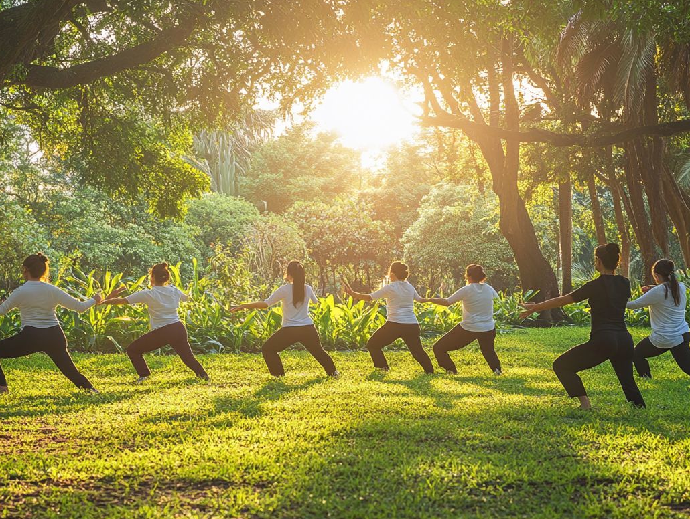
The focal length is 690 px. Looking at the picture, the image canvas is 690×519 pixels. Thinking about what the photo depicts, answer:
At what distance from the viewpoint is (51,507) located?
3.87 metres

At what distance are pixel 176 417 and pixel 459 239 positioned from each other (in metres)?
32.0

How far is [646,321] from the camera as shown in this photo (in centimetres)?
1910

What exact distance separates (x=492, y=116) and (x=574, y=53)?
323 cm

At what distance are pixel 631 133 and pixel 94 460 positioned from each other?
39.8 feet

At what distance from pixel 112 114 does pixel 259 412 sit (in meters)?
11.5

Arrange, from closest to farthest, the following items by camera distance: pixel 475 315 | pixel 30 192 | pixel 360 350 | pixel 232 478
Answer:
pixel 232 478 → pixel 475 315 → pixel 360 350 → pixel 30 192

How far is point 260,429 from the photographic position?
5.84 m

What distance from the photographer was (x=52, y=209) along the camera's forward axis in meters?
28.3

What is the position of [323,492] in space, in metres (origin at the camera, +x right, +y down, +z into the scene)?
(-0.13, 1.41, 4.10)

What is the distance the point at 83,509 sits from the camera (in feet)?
12.5

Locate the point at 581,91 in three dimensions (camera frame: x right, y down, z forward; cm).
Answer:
(710, -504, 2089)

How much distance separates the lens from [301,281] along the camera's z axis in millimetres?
9064

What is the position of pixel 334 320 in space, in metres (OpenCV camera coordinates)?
(-0.21, 1.20, 13.51)

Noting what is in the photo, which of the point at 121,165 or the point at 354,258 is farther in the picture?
the point at 354,258

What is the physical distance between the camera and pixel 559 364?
22.0 ft

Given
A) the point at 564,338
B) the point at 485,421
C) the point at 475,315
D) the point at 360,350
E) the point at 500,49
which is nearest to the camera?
the point at 485,421

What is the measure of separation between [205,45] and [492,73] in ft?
26.0

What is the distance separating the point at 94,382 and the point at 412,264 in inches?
1282

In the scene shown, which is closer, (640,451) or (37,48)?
(640,451)

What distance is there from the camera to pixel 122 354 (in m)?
12.0

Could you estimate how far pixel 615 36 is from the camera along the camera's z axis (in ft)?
63.2
